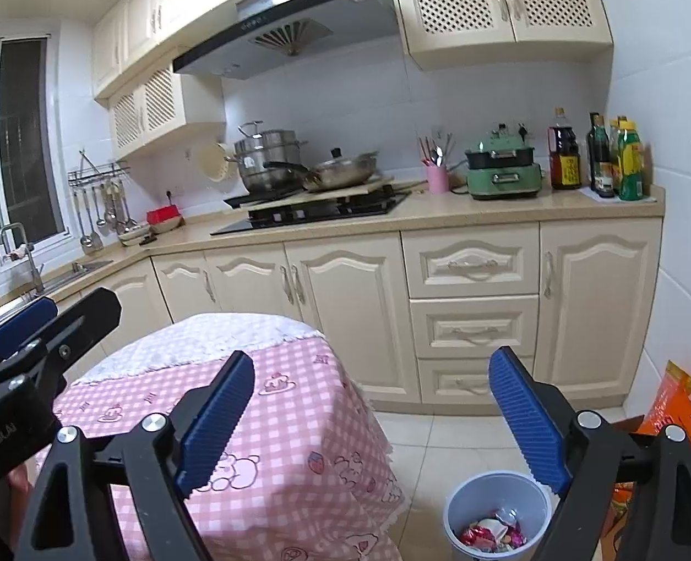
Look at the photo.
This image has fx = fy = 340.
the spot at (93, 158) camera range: 157.3 centimeters.
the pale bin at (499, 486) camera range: 68.1 centimeters.
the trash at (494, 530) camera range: 66.6 centimeters.
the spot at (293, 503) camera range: 29.9 centimeters.
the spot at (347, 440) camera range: 42.1 centimeters.
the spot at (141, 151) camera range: 171.8 centimeters.
